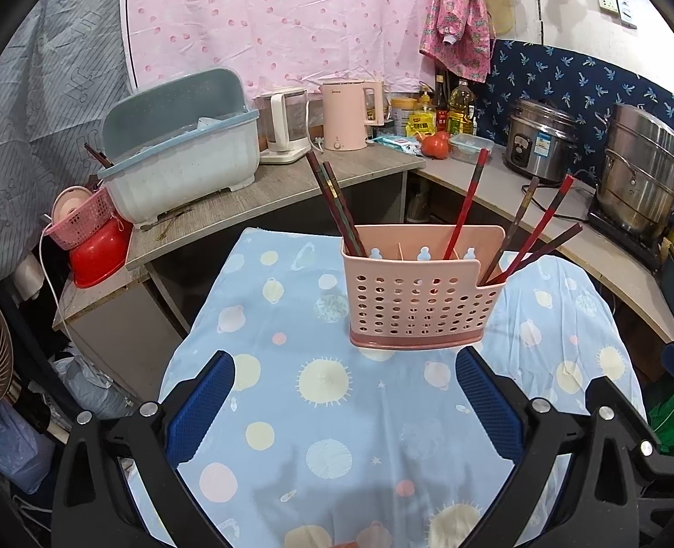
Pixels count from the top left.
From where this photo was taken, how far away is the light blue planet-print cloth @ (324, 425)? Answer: Around 26.7 cm.
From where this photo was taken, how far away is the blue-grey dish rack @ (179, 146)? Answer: Around 45.3 cm.
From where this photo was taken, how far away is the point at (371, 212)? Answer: Around 99.1 cm.
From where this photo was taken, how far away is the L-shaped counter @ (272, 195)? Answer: Around 57.5 cm.
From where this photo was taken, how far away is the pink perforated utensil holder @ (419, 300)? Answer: Around 27.7 cm.
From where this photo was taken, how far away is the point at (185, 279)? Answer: Around 79.9 cm.
